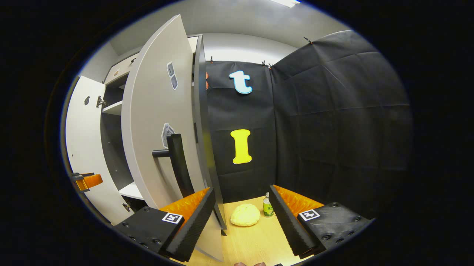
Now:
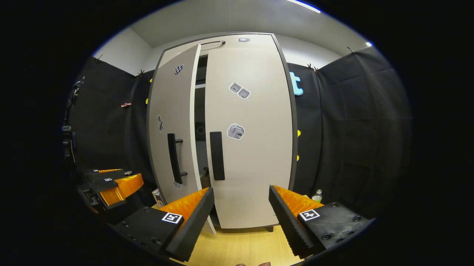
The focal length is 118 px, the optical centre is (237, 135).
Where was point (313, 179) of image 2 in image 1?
[274, 179]
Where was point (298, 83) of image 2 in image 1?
[247, 81]
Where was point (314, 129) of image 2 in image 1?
[267, 127]
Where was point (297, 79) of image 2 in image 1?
[247, 78]
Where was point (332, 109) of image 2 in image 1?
[285, 105]
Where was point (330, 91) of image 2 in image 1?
[283, 86]
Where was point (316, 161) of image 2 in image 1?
[273, 160]
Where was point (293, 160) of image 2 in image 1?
[202, 166]
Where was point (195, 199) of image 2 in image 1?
on the gripper
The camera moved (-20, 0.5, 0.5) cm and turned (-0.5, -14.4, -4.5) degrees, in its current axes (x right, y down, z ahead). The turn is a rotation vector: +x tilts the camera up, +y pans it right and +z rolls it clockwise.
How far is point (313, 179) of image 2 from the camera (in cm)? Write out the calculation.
In image 1: (274, 179)
Lens distortion: too large to triangulate
Estimated depth ≈ 97.3 cm
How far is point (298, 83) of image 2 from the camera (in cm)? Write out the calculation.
In image 1: (247, 81)
Lens distortion: too large to triangulate
Estimated depth ≈ 91.7 cm
